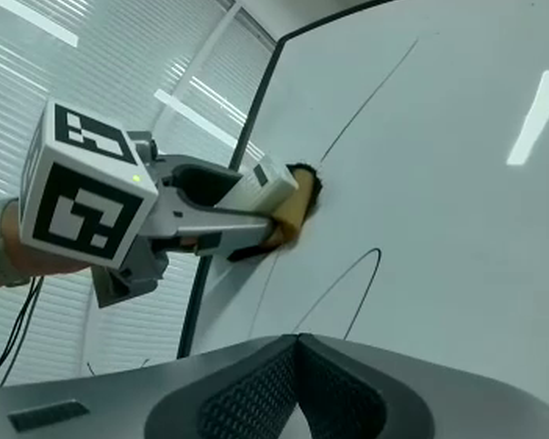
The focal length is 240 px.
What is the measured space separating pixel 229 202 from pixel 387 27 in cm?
31.1

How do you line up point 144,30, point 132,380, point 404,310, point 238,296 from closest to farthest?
point 132,380 → point 404,310 → point 238,296 → point 144,30

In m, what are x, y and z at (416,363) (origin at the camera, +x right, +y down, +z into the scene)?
(0.050, 0.053, 0.069)

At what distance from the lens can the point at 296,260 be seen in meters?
0.209

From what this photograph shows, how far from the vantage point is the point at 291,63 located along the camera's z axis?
0.339m

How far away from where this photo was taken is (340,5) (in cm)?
133.5

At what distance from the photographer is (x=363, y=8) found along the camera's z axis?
289 millimetres

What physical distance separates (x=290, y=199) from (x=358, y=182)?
64 mm

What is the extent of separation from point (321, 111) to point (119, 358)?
846mm

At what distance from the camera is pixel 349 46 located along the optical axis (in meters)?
0.272

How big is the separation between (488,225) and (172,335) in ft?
2.831

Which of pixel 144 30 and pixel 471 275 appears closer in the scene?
pixel 471 275

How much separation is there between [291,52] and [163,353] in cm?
89.9

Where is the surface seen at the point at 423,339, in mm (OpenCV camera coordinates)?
(94, 80, 125)

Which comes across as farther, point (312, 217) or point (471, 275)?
point (312, 217)

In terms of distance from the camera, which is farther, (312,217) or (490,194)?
(312,217)

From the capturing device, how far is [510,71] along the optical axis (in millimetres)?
128

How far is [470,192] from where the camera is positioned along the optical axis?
0.134m

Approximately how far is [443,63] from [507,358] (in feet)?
0.867

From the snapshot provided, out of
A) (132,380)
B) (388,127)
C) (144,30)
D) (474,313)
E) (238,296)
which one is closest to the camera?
(132,380)

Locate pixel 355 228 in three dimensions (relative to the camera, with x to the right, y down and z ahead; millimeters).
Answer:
(65, 8, 183)

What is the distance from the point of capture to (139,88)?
0.677m

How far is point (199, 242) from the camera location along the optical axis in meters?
0.181
